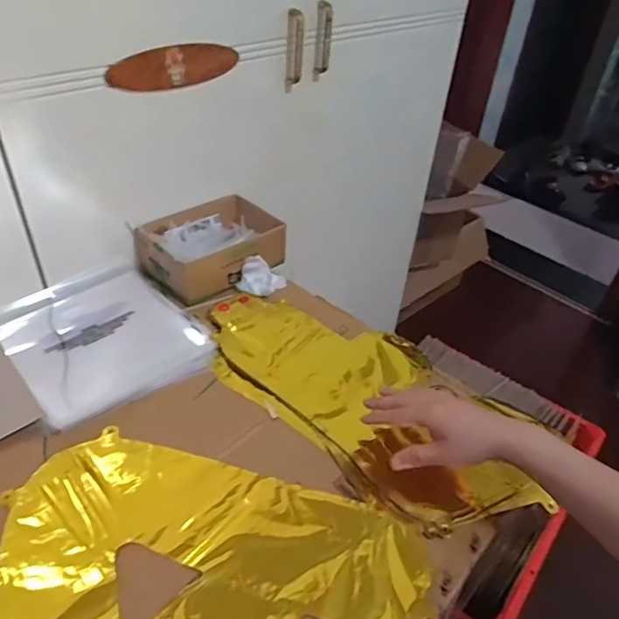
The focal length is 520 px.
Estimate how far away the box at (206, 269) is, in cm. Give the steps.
Endpoints: (145, 274), (280, 220)
Real span ≈ 21.3 cm
Span in pixels = √((280 - 145)² + (274 - 220)²) = 145 px
Distance from the camera = focal length × real span / span in pixels = 520 × 21.3 / 145 = 76.4 cm
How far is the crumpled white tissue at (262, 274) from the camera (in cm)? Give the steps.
Endpoints: (241, 269), (286, 285)
Real span ≈ 6.8 cm
Span in pixels = √((286 - 241)² + (285 - 269)²) = 48 px
Distance from the camera = focal length × real span / span in pixels = 520 × 6.8 / 48 = 73.7 cm
